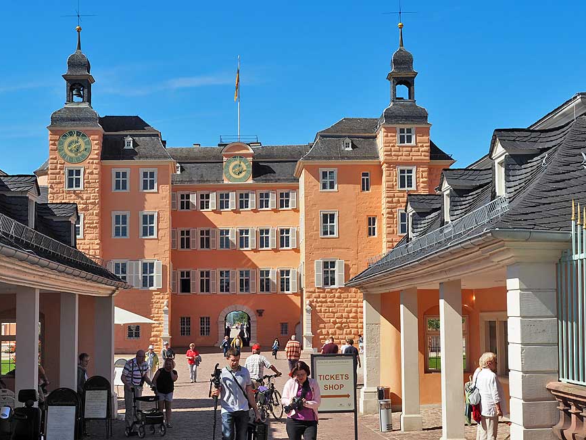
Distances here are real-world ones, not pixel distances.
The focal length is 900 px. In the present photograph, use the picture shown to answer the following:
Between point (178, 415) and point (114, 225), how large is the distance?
28829mm

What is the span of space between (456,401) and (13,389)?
35.9 feet

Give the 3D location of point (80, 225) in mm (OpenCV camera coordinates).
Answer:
(-11278, 304, 47366)

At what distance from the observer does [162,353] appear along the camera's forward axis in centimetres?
4280

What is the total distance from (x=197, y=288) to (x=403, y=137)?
1491cm

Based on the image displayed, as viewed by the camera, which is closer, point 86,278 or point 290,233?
point 86,278

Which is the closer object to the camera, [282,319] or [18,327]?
[18,327]

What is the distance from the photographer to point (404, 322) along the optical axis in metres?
16.3

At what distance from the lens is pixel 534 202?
9.93 m

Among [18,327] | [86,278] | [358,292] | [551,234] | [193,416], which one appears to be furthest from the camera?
[358,292]

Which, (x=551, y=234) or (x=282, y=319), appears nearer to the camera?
(x=551, y=234)

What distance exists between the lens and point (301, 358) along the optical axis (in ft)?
141

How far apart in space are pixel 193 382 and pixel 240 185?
23.3 meters

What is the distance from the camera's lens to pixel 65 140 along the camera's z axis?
155 ft

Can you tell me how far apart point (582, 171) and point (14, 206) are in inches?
416

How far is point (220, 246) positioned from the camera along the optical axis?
52068 mm

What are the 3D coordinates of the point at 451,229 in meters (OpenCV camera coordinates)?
(2.39, 0.15, 13.55)

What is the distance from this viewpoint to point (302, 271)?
162 feet

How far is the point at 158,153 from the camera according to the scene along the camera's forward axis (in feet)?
160

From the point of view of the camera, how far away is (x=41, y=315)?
64.4 ft

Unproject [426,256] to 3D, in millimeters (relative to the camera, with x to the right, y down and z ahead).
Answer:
(1769, 487, 11848)

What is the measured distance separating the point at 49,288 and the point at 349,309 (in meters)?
34.5

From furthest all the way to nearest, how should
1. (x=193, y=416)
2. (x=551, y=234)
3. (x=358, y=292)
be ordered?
(x=358, y=292), (x=193, y=416), (x=551, y=234)
